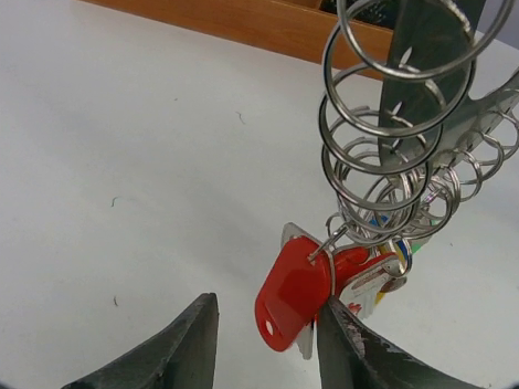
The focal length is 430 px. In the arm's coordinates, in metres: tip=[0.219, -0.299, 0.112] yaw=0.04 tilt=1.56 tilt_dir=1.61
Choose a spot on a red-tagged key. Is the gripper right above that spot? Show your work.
Red-tagged key: at (294, 291)
Spot straight below the gripper: (266, 301)
Offset right in the image ≈ 0.008 m
Offset up in the image ≈ -0.002 m
Image right, in the arm's axes = (cos(yaw), sin(yaw)) = (cos(0.04), sin(0.04)) = (0.999, 0.040)
Image up, in the arm's axes = (-sin(yaw), cos(yaw)) = (-0.040, 0.999)
Move = offset right × image right + offset up × image up = 0.008 × (0.999, 0.040) + (-0.002) × (-0.040, 0.999) = (0.008, -0.002) m
New position = tip + move = (0.219, -0.299) + (0.008, -0.002) = (0.227, -0.301) m
Length of the move = √(0.008² + (-0.002)²) = 0.008 m
Lined up (within 0.02 m)? 0.008 < 0.02, so yes
